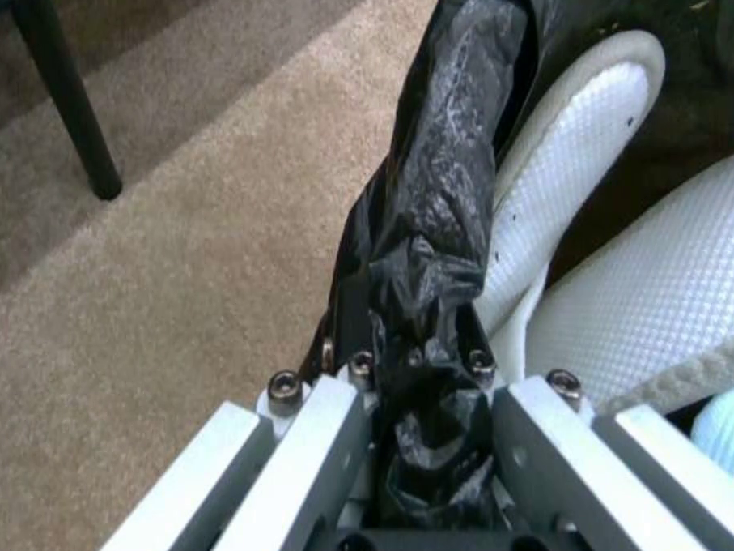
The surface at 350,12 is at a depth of 0.595 m.
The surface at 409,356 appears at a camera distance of 0.102 m.
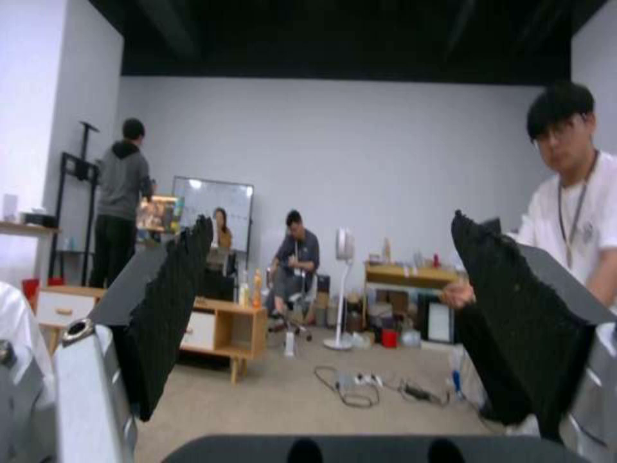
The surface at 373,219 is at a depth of 5.210 m.
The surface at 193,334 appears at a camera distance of 2.242 m.
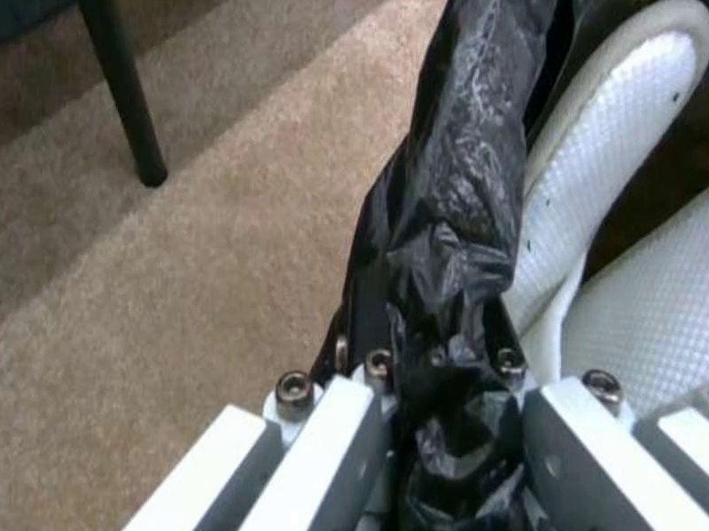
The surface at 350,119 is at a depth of 0.520 m.
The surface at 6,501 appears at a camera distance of 0.334 m.
